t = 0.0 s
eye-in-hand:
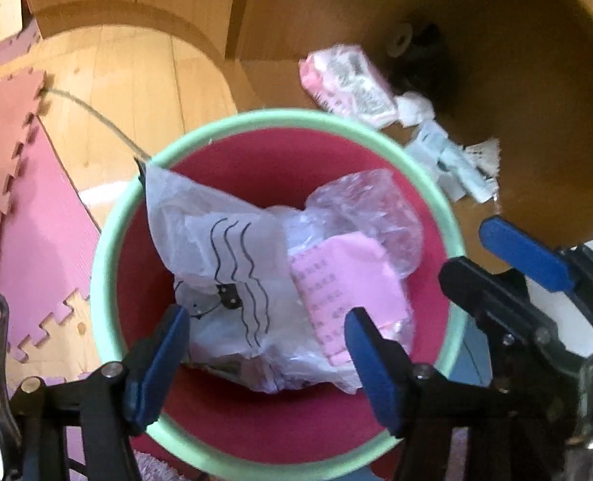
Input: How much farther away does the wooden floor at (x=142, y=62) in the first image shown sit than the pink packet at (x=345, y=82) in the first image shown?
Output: Roughly 3 in farther from the camera.
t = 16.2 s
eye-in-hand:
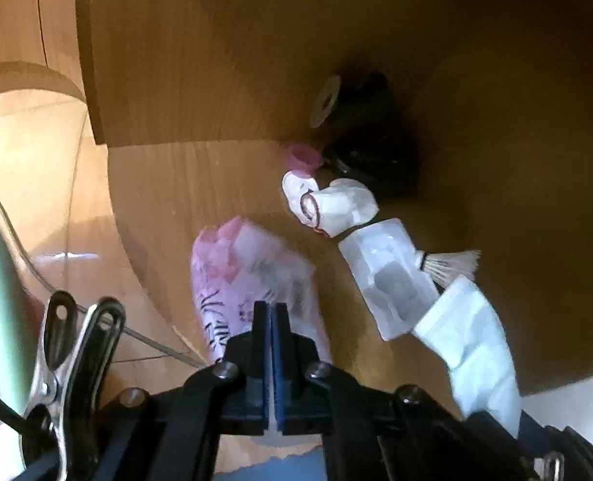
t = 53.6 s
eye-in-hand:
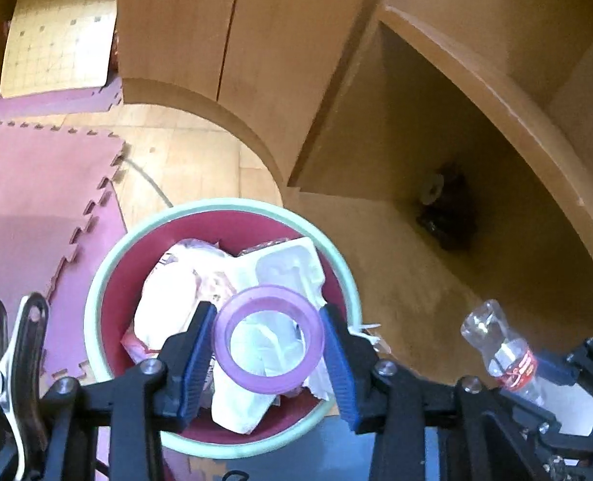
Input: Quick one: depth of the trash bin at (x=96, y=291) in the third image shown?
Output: 8 in, roughly.
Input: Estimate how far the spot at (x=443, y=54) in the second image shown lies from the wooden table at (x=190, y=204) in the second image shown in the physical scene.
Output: roughly 13 in
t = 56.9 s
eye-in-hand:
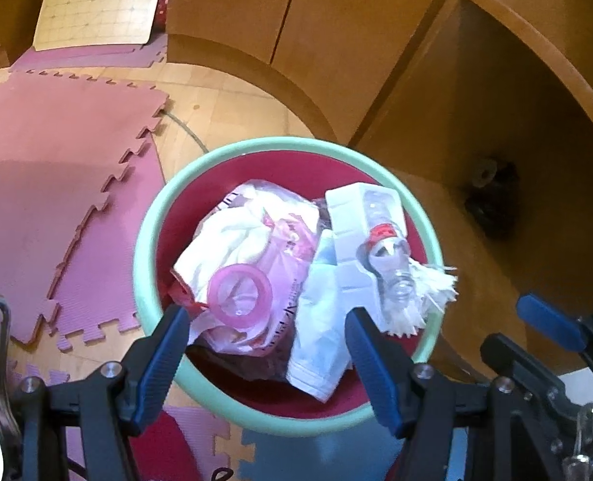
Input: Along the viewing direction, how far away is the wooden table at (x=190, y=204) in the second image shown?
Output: The camera is 11 in from the wooden table at (x=190, y=204) in the second image shown.
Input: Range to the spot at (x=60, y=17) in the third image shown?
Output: It's about 20 in away.
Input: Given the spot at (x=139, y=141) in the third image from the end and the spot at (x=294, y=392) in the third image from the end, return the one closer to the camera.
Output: The spot at (x=294, y=392) in the third image from the end is closer.
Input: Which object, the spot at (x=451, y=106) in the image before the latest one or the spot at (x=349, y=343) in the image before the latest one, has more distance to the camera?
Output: The spot at (x=451, y=106) in the image before the latest one, it's more distant.
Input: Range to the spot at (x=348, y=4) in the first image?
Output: Its depth is about 12 in.
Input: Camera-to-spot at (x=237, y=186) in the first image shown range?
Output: It's about 9 in away.
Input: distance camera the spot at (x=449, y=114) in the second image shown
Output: Approximately 12 in.
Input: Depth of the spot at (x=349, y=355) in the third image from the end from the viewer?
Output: Approximately 10 in.
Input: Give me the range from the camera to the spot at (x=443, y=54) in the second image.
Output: The spot at (x=443, y=54) in the second image sits about 11 in away.
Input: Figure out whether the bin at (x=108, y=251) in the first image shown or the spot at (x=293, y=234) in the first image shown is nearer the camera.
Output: I'd say the bin at (x=108, y=251) in the first image shown.
